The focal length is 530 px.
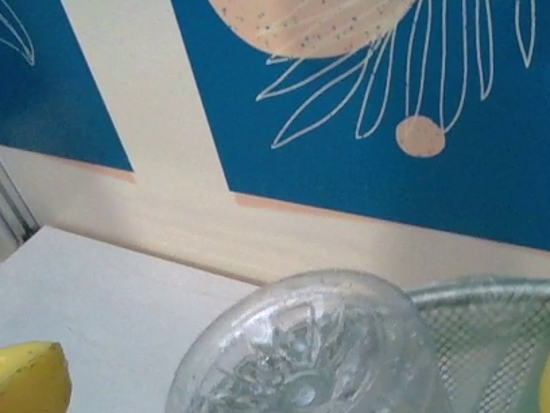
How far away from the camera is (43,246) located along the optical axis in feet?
2.345

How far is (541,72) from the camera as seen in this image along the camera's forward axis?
0.983ft

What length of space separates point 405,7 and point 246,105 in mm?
161

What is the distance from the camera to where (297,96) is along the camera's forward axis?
399 millimetres

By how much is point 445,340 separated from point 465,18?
7.86 inches

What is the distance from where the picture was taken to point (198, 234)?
0.591m

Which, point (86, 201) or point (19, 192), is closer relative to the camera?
point (86, 201)

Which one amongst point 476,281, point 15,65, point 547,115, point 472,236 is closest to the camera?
point 476,281

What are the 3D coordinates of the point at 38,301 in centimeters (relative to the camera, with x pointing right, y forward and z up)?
(-27.8, 63.7, -11.1)

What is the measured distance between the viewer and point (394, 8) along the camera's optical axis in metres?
0.318

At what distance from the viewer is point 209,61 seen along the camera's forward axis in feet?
1.373

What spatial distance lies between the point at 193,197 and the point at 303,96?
0.655 feet

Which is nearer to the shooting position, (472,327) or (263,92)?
(472,327)

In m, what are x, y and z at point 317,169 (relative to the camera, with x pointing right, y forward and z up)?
(0.036, 0.439, 0.031)

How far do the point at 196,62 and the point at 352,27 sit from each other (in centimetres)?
14.4

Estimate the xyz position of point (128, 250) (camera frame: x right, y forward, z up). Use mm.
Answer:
(-183, 676, -54)

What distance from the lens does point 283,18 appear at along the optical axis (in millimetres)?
361

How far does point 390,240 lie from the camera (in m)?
0.453

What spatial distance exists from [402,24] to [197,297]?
0.380 metres

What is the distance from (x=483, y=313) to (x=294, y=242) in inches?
13.31

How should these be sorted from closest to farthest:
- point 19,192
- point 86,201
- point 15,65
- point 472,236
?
point 472,236 < point 15,65 < point 86,201 < point 19,192

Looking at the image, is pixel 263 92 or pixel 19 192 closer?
pixel 263 92

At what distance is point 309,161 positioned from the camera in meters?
0.437
